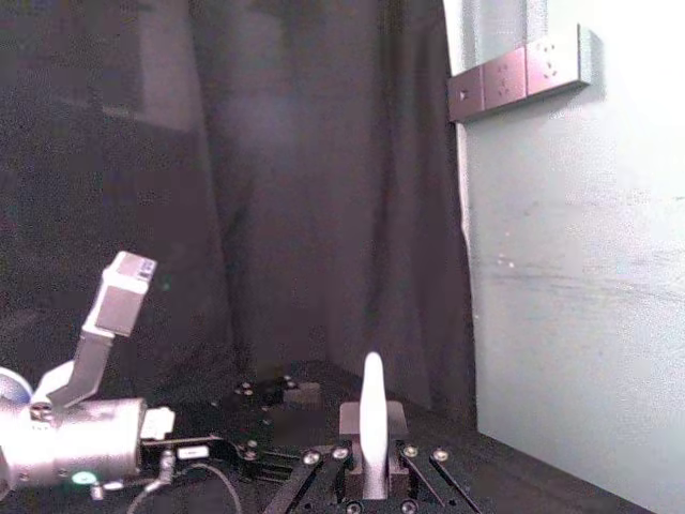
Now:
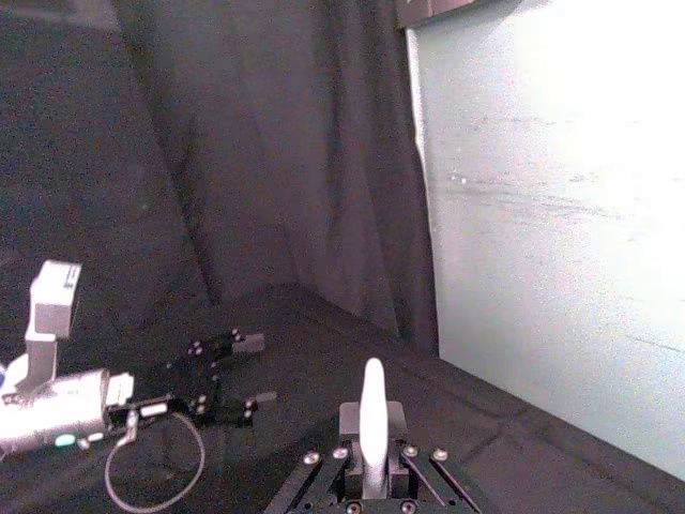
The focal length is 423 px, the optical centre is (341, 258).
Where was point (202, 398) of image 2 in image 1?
[252, 443]
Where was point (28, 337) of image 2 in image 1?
[85, 329]
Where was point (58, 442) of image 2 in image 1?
[76, 479]
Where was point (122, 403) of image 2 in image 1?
[160, 438]
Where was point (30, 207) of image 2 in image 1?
[80, 245]
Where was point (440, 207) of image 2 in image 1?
[484, 291]
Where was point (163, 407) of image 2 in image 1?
[204, 450]
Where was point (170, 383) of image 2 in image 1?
[215, 423]
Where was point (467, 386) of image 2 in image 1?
[542, 476]
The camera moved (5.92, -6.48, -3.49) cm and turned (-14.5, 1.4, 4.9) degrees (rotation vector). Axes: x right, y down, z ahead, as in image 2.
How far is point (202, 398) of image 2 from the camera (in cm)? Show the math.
Match in image 1: (252, 443)
Lens distortion: small
Corrected for the turn = (252, 443) rotated by (14.5, -1.4, -4.9) degrees = (259, 333)
Shift in y = 333 - 398 = -65 px
Pixels from centre = 333 - 258 = 75 px
Depth = (focal length * move down - pixels from centre * move ahead) / shift = (423 * (-6.48) - 75 * (-3.49)) / (-65) = (-2741.04 - (-261.75)) / (-65) = -2479.29 / (-65) = 38.1 cm
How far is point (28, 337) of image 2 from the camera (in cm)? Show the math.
Match in image 1: (85, 329)
Lens distortion: small
Corrected for the turn = (85, 329) rotated by (14.5, -1.4, -4.9) degrees = (78, 244)
Shift in y = 244 - 337 = -93 px
Pixels from centre = 244 - 258 = -14 px
Depth = (focal length * move down - pixels from centre * move ahead) / shift = (423 * (-6.48) - (-14) * (-3.49)) / (-93) = (-2741.04 - 48.86) / (-93) = -2789.9 / (-93) = 30.0 cm
